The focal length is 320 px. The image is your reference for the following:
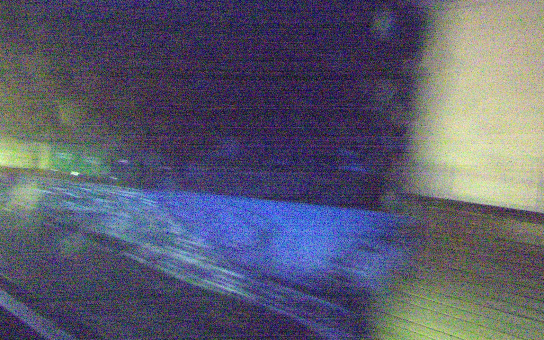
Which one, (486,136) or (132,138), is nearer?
(486,136)

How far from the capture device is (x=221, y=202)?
35.3 feet

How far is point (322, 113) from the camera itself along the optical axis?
1677 cm

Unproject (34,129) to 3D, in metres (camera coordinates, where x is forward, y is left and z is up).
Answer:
(14.59, 10.57, 1.74)

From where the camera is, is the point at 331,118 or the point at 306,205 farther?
the point at 331,118

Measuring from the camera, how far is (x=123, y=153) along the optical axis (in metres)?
13.1

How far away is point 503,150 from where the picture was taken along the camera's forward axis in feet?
9.97

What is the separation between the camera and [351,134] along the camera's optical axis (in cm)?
1510

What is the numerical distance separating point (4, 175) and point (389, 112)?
1636 centimetres

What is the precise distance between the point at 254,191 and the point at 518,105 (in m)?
11.2

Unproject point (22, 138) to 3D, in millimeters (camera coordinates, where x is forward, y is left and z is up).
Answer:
(14032, 10631, 1307)

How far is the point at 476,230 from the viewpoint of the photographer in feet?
6.83

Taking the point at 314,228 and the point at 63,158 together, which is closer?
the point at 314,228

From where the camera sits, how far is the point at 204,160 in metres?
14.1

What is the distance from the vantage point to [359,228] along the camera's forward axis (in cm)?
839

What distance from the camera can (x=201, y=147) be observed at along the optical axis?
14621 millimetres

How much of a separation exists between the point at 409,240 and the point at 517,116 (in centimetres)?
480

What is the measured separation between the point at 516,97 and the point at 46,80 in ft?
68.7

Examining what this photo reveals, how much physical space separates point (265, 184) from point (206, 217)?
19.3ft

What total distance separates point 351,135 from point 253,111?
4790 millimetres

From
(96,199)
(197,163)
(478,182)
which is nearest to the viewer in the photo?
(478,182)

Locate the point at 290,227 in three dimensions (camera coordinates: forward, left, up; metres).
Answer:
(7.69, -0.47, -1.34)

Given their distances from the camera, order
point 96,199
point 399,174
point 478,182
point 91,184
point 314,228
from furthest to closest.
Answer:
point 399,174, point 91,184, point 96,199, point 314,228, point 478,182
